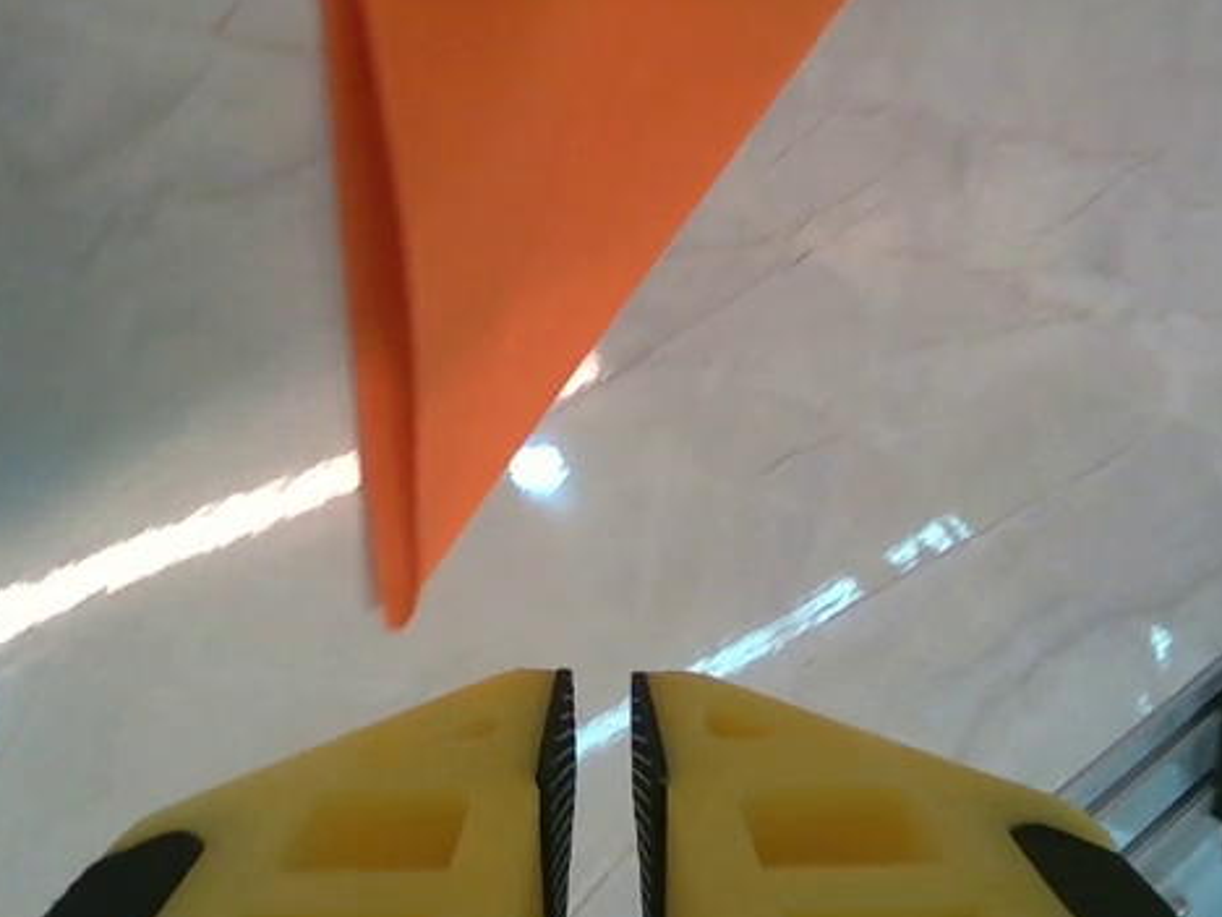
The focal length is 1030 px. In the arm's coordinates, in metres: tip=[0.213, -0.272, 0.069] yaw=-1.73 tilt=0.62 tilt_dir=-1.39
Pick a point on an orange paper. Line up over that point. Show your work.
Orange paper: pixel (505, 173)
Where the gripper would land: (371, 513)
Error right in the image ≈ 0.020 m
Error up in the image ≈ 0.043 m
Image right, in the arm's axes = (cos(yaw), sin(yaw)) = (cos(-1.73), sin(-1.73)) = (-0.159, -0.987)
Image up, in the arm's axes = (-sin(yaw), cos(yaw)) = (0.987, -0.159)
Move = error right × image right + error up × image up = 0.020 × (-0.159, -0.987) + 0.043 × (0.987, -0.159) = (0.039, -0.027) m
Goal = tip + move = (0.213, -0.272) + (0.039, -0.027) = (0.252, -0.299) m
Length of the move = √(0.039² + (-0.027)²) = 0.047 m
Lined up to begin with (within 0.02 m)? 0.047 ≥ 0.02, so no
